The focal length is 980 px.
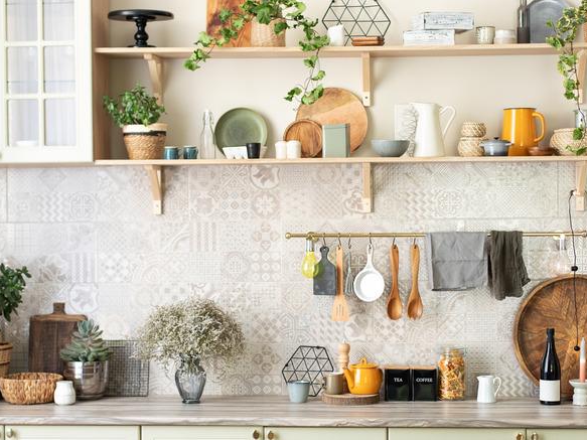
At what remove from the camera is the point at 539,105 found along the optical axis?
151 inches

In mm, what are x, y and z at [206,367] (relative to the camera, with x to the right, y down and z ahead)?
(-341, 580, 3855)

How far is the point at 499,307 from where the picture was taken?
3.83m

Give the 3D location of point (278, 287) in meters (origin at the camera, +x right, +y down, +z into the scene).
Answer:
(-0.06, 0.27, 3.88)

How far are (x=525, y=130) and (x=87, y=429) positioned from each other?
195 cm

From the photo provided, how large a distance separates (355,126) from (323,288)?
65cm

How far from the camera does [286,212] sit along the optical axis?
12.7 ft

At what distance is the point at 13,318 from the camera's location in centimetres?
394

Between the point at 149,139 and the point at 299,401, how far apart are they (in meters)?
1.13

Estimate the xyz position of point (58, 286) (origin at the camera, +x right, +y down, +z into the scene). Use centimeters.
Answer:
(-94, 27, 393)

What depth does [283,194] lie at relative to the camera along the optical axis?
153 inches

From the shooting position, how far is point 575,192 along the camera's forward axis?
3797 millimetres

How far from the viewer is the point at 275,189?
153 inches

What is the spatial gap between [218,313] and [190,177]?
58 cm

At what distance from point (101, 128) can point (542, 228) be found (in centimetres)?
176

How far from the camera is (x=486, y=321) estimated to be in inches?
151

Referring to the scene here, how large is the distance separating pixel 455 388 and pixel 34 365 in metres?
1.64

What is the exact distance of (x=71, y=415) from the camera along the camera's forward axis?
3.43m
